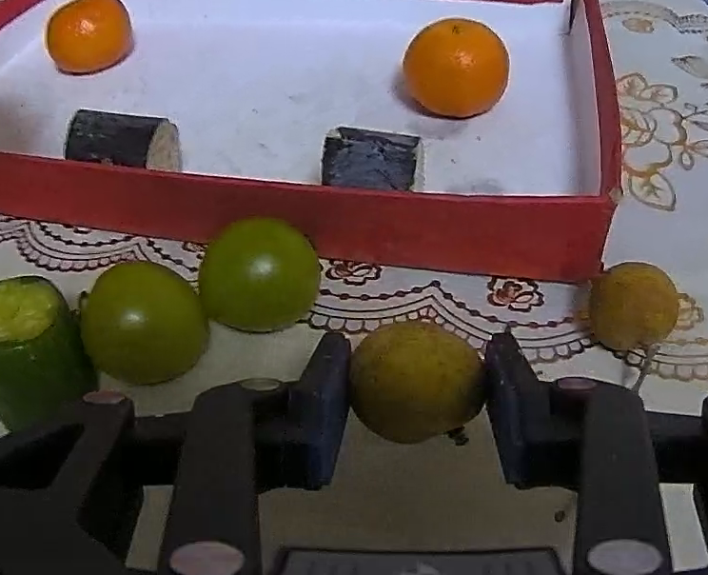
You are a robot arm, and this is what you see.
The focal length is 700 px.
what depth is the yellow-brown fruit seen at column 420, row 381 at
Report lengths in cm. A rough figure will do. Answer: 13
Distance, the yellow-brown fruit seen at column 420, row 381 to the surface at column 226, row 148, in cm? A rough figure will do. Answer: 18
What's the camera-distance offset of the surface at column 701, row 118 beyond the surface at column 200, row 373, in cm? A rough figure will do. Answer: 9
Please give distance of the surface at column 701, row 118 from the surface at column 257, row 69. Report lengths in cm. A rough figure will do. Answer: 21
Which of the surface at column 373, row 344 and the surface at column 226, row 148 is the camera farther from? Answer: surface at column 226, row 148
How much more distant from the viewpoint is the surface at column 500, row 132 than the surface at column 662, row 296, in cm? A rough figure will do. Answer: 9
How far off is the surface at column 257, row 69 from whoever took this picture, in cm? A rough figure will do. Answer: 33
